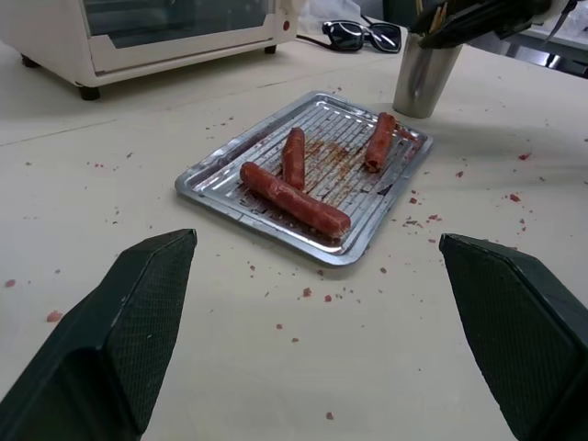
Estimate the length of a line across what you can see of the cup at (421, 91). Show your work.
Real size ≈ 7.6 cm
Edge pixels: (415, 118), (432, 49)
Size in pixels = √((432 − 415)² + (118 − 49)²) = 71 px
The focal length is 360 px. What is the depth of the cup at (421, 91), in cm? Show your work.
Distance from the camera = focal length × real size / size in pixels = 360 × 7.6 / 71 = 38.5 cm
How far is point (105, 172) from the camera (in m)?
0.279
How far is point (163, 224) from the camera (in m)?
0.239
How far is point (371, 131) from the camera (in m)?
0.373
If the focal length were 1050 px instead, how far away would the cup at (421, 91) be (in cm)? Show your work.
Distance from the camera = focal length × real size / size in pixels = 1050 × 7.6 / 71 = 112.4 cm
